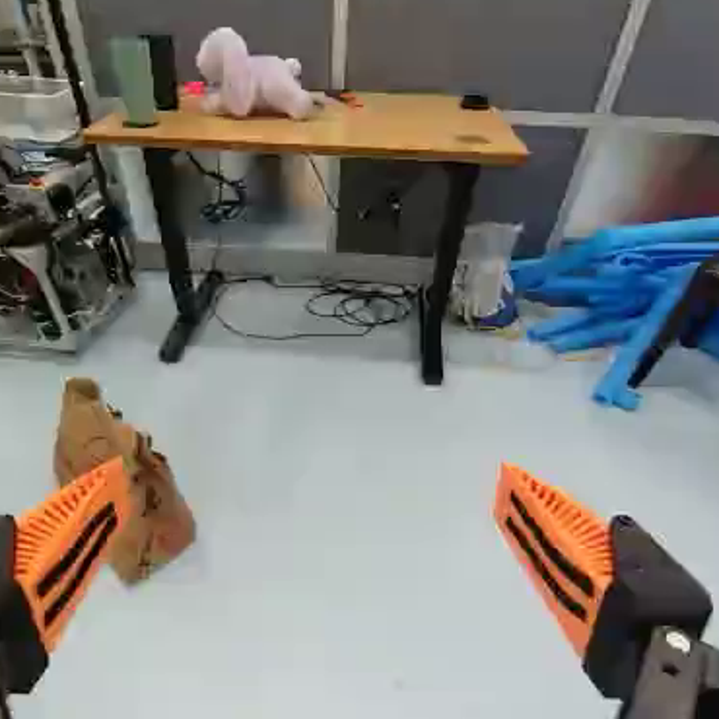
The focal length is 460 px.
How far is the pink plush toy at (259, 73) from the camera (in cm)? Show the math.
Physical span ≈ 24.9 cm
Edge pixels: (200, 70), (299, 75)
Span in the image = √((299 − 200)² + (75 − 70)²) = 99 px
Depth = focal length × physical span ÷ span in the image = 460 × 24.9 ÷ 99 = 115.7 cm
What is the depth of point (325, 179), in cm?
169.5
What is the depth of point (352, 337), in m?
1.675
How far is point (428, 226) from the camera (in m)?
1.757
